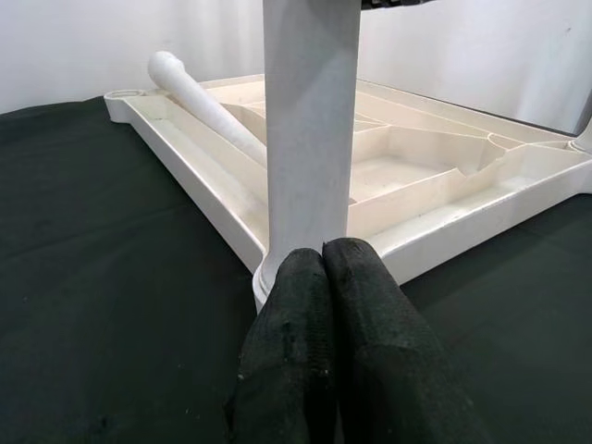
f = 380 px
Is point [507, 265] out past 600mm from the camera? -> Nope.
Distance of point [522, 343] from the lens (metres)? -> 0.195
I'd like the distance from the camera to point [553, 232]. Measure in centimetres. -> 27.8
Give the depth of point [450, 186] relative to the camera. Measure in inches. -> 11.6
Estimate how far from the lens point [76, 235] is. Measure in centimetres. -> 28.2
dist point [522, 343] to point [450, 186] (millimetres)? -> 135
